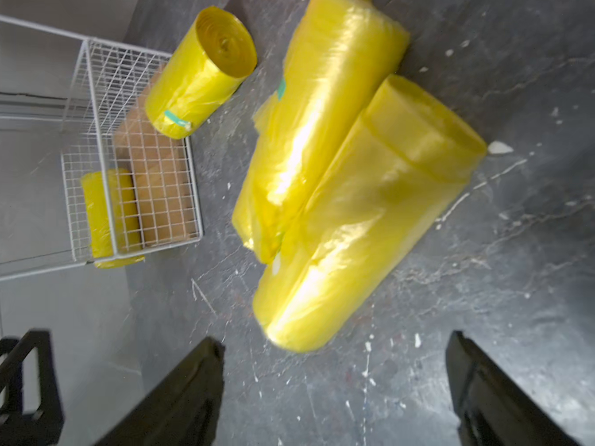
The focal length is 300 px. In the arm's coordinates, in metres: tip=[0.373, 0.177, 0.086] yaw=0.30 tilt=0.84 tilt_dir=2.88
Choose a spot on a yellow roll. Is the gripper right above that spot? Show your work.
Yellow roll: at (213, 61)
Going straight down, the gripper lands at: (443, 284)
Offset right in the image ≈ -0.151 m
Offset up in the image ≈ 0.122 m
Image right, in the arm's axes = (cos(yaw), sin(yaw)) = (cos(0.30), sin(0.30)) = (0.955, 0.296)
Image up, in the arm's axes = (-sin(yaw), cos(yaw)) = (-0.296, 0.955)
Move = offset right * image right + offset up * image up = -0.151 * (0.955, 0.296) + 0.122 * (-0.296, 0.955) = (-0.180, 0.072) m
Goal = tip + move = (0.373, 0.177) + (-0.180, 0.072) = (0.193, 0.249) m
Distance to move = sqrt((-0.180)^2 + 0.072^2) = 0.194 m
Lined up (within 0.02 m)? 0.194 >= 0.02, so no
